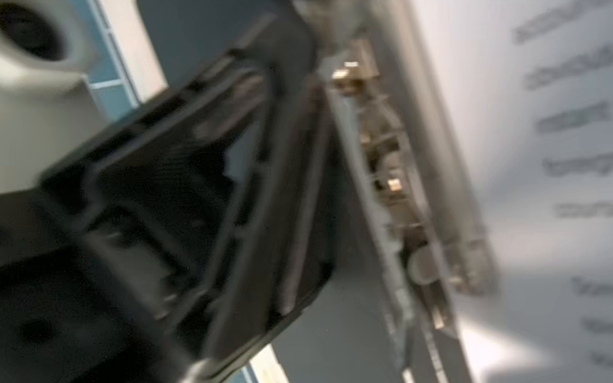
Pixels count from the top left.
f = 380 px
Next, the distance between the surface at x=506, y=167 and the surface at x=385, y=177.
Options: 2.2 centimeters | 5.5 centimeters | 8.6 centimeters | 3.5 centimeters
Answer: 3.5 centimeters
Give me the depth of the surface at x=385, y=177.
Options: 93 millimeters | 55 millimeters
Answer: 93 millimeters
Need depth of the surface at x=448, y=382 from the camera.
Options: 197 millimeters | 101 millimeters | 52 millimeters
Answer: 101 millimeters
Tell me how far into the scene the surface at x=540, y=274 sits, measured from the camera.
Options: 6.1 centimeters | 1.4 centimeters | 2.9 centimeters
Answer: 6.1 centimeters
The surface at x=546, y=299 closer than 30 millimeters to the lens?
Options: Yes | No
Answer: No
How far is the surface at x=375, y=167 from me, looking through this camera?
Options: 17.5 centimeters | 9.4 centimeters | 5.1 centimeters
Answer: 9.4 centimeters
